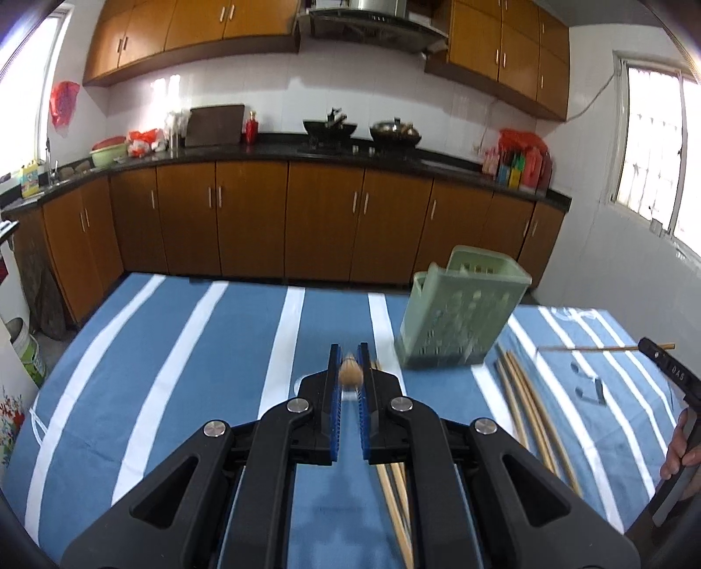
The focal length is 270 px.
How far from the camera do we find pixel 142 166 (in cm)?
104.3

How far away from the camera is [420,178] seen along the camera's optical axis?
1.308 metres

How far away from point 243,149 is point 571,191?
2219mm

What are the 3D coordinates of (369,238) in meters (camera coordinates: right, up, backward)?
(0.109, 0.249, -1.463)

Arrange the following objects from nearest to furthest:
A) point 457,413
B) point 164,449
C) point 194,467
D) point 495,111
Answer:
point 194,467
point 164,449
point 457,413
point 495,111

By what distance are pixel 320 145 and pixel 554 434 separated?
1592 millimetres

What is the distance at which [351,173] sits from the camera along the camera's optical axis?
1262 millimetres

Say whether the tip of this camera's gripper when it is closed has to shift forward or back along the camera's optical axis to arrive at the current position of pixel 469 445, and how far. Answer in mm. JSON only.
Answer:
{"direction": "back", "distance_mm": 73}

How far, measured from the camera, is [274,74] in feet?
4.407

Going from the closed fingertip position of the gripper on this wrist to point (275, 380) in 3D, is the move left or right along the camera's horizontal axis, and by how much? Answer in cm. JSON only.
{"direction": "left", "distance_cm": 8.1}

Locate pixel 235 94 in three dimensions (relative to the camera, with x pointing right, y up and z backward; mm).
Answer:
(-775, 1283, -1377)

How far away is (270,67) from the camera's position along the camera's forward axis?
1.312m

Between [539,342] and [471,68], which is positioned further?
[471,68]

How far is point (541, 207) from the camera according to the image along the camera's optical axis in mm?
1446

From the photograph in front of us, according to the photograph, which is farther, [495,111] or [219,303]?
[495,111]

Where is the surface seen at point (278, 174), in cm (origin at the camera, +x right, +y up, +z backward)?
(-34.8, 53.5, -121.6)

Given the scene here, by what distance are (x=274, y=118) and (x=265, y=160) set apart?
2.034 feet

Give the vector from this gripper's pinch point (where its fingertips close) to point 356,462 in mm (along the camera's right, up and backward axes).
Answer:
(6, -128, -78)

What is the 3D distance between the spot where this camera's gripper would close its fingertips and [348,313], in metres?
0.271

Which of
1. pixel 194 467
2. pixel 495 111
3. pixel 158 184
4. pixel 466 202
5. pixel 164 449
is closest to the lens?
pixel 194 467

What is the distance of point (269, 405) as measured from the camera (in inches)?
9.78

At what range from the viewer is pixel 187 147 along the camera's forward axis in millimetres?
1428

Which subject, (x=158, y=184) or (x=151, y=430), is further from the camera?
(x=158, y=184)

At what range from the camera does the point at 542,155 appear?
1.470 metres

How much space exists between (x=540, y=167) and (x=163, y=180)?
2440mm

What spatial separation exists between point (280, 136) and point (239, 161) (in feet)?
1.904

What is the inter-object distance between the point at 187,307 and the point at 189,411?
18.2cm
